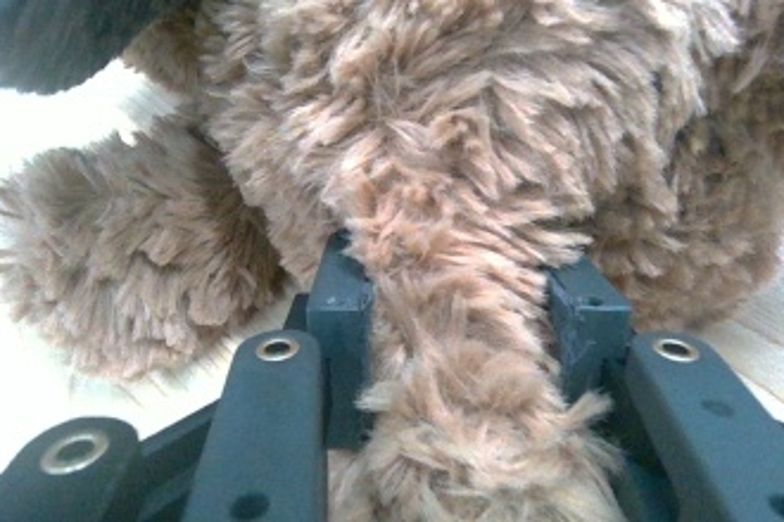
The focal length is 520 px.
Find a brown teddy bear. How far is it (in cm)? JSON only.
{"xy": [514, 112], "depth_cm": 8.1}
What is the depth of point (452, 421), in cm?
7.3
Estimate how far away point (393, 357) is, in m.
0.079
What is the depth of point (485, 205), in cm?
8.3
